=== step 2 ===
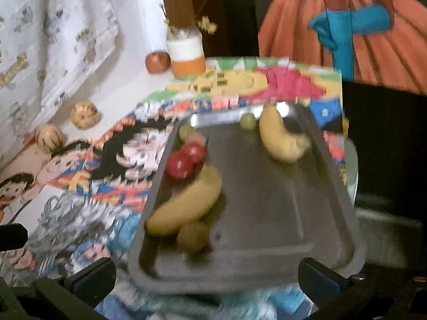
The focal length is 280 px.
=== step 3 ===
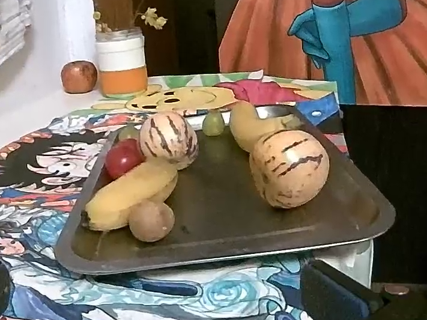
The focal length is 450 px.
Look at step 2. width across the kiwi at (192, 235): 2.8 centimeters
